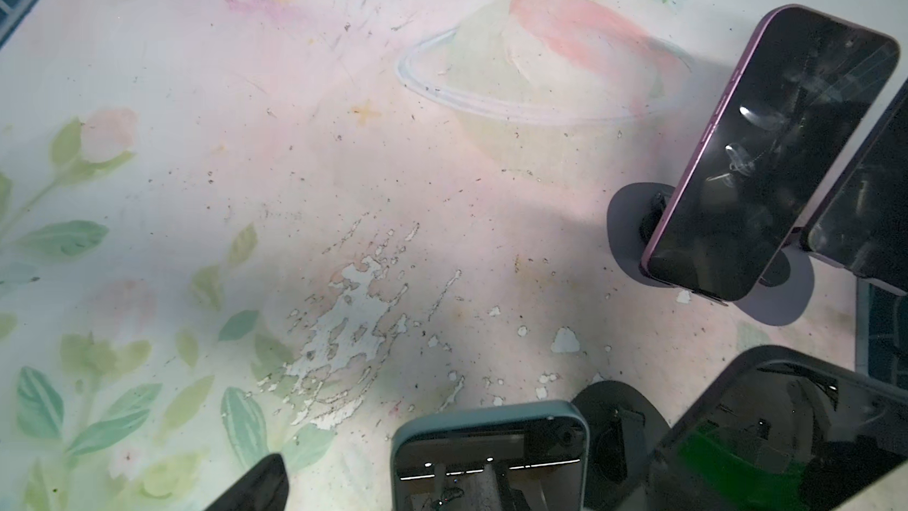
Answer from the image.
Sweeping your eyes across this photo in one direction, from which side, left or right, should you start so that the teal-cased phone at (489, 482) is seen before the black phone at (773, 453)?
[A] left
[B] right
A
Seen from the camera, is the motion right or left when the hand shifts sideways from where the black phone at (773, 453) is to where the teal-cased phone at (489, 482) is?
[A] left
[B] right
A
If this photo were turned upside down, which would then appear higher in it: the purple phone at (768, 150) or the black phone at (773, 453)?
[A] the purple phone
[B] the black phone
B
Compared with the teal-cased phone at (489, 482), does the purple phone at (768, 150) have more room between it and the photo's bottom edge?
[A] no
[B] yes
B
